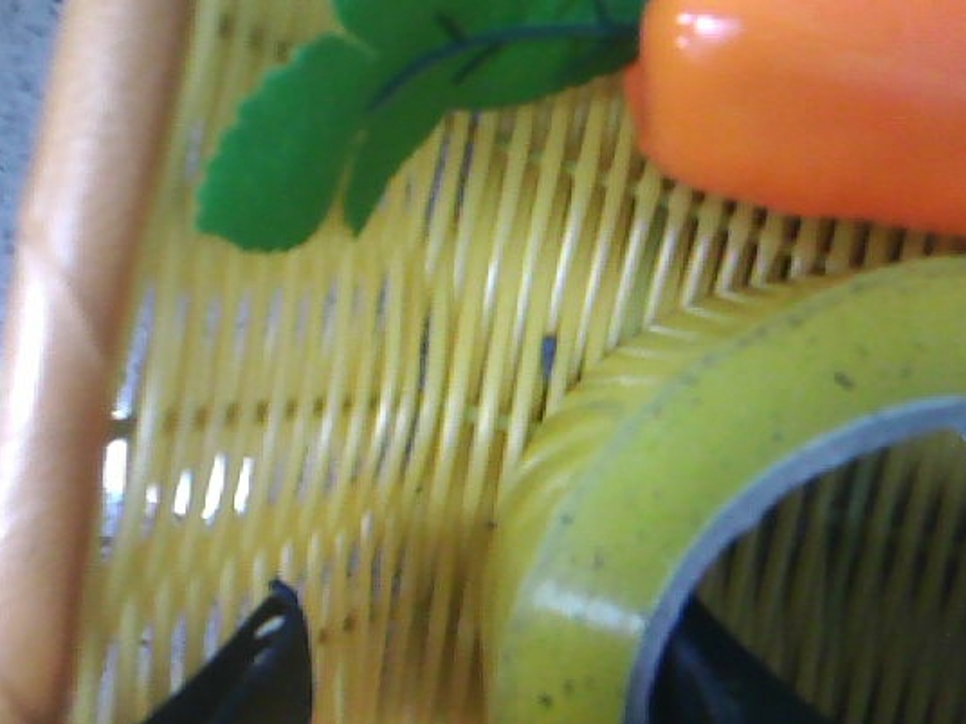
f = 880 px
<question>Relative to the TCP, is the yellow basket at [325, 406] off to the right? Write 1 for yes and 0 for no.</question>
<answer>0</answer>
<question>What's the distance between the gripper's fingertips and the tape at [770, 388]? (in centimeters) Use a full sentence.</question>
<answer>Measured from the fingertips, the tape at [770, 388] is 5.2 centimeters away.</answer>
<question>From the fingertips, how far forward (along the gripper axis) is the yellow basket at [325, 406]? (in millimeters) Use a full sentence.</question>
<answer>Looking down the gripper's axis, the fingertips are behind the yellow basket at [325, 406] by 26 millimeters.</answer>
